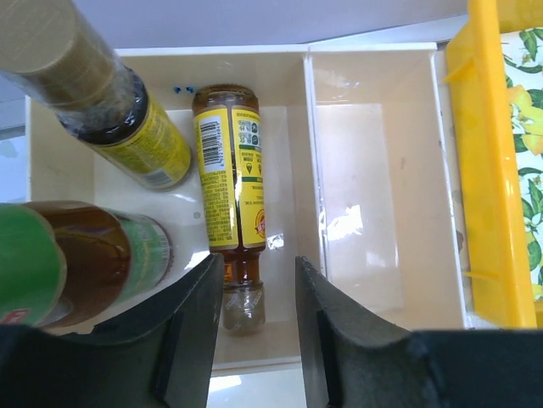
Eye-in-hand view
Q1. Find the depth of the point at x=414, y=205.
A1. roughly 227 millimetres

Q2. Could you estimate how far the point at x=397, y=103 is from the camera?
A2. roughly 234 millimetres

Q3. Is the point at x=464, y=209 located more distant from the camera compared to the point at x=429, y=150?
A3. yes

